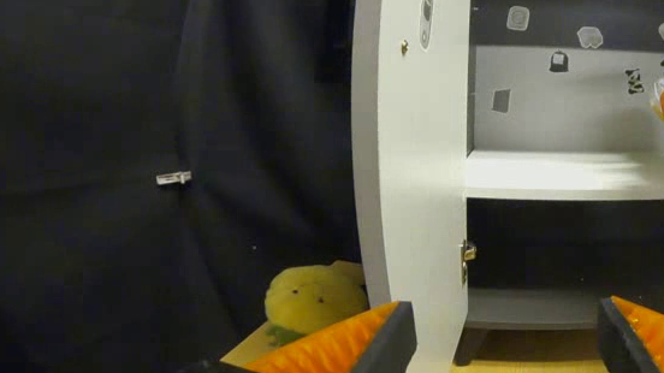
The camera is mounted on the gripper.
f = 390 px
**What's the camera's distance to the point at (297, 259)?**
Maybe 1013 mm.

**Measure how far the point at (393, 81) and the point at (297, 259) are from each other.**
approx 876 mm

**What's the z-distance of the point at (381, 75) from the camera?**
Looks like 176 mm.

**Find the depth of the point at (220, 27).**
Roughly 929 mm from the viewpoint.

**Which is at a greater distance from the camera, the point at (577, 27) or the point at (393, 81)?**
Farther: the point at (577, 27)

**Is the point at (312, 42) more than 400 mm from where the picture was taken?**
Yes

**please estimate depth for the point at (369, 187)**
The camera is 192 mm from the point at (369, 187).

